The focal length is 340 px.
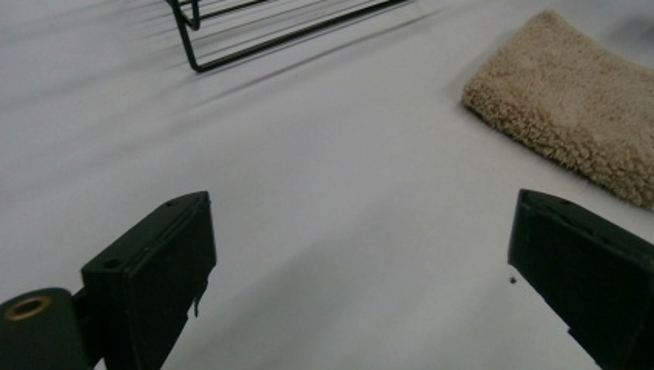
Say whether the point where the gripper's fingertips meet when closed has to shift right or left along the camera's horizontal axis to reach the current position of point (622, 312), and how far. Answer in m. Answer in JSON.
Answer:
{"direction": "right", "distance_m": 0.046}

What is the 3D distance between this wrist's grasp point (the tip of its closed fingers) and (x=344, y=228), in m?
0.043

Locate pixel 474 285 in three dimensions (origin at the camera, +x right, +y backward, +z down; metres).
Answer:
(0.064, -0.145, 0.044)

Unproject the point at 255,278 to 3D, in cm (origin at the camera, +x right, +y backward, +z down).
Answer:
(-3.0, -13.8, 3.8)

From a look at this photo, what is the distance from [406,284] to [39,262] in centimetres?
15.0

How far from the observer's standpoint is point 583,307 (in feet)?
0.232

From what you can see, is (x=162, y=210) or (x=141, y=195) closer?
(x=162, y=210)

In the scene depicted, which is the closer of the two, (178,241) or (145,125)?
(178,241)

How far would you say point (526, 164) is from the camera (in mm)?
189

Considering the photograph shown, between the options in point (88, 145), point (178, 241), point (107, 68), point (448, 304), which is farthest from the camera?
point (107, 68)

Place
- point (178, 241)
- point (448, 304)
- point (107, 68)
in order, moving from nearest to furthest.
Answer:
1. point (178, 241)
2. point (448, 304)
3. point (107, 68)

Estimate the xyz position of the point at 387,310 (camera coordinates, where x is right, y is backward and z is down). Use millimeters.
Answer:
(25, -136, 51)

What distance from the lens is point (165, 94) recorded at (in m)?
0.192

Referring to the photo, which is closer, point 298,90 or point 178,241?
point 178,241

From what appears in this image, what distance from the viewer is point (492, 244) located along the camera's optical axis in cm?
15.8

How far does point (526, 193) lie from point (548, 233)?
1.3cm

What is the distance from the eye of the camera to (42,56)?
0.655 ft

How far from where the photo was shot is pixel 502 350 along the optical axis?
0.431 ft

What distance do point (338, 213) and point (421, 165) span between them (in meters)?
0.056

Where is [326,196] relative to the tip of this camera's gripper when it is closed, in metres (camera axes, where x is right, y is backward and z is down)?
(-0.010, -0.051, -0.002)

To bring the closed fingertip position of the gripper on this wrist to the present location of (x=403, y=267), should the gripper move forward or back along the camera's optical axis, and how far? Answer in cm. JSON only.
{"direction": "forward", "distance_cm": 3.4}

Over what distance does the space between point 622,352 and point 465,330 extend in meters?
0.076

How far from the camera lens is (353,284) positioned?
141mm

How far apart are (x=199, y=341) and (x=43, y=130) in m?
0.138

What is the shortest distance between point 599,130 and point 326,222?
158 mm

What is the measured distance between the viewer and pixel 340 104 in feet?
0.662

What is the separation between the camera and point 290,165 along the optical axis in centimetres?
17.2
